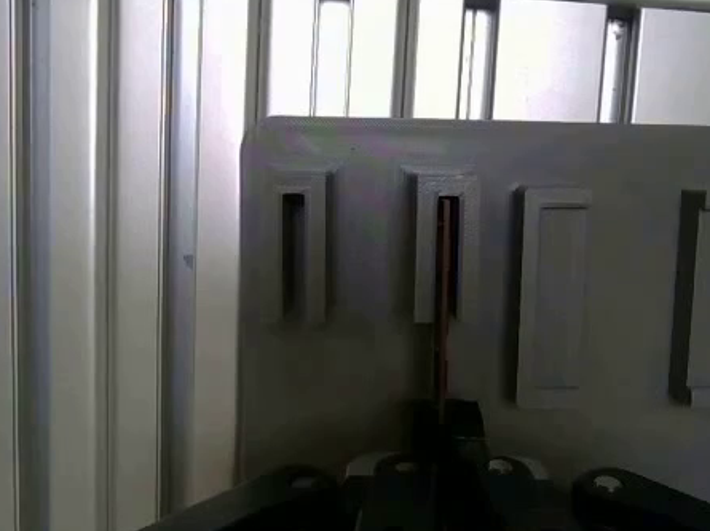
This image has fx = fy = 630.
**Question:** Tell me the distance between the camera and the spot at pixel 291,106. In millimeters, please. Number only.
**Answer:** 170

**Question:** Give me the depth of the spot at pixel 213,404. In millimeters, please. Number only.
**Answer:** 181

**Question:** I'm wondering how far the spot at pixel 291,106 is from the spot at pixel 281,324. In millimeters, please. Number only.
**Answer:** 59

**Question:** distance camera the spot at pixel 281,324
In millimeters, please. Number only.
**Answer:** 171

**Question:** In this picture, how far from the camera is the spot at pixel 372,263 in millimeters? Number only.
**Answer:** 167

